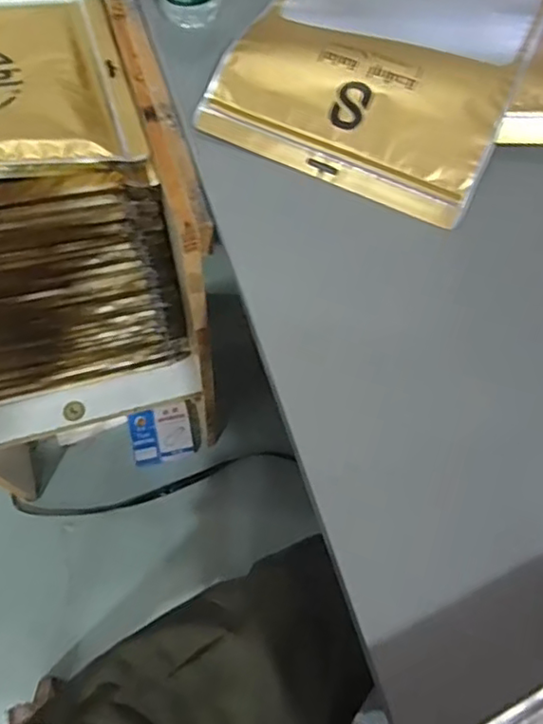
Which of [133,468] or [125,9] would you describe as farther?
[133,468]

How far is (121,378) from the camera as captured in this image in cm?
84.3

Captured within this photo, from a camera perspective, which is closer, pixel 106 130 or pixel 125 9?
pixel 106 130

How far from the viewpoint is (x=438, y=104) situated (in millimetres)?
523

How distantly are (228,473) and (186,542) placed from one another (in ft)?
0.443

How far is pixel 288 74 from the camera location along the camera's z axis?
53.4cm

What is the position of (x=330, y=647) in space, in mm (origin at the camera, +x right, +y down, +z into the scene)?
(52, 253, 562)

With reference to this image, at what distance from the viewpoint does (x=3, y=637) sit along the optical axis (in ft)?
3.309

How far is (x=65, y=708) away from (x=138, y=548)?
23.34 inches

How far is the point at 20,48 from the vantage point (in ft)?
1.824

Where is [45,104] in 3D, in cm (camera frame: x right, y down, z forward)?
(-20.0, -22.7, 52.4)

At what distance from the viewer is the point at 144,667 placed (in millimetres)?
494

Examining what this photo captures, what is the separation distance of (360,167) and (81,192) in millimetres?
245

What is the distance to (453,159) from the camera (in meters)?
0.515

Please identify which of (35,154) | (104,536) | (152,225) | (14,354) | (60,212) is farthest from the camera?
(104,536)

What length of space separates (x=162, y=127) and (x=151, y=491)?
0.722 m

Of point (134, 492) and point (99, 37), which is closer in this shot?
point (99, 37)

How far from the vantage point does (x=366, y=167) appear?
0.527m

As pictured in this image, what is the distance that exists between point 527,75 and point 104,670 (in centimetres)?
61.0

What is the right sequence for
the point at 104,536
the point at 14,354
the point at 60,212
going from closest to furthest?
the point at 60,212 → the point at 14,354 → the point at 104,536

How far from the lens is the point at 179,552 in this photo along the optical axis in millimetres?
1061

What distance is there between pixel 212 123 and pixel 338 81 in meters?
0.117

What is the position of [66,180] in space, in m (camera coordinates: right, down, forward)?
(-0.176, -0.156, 0.516)
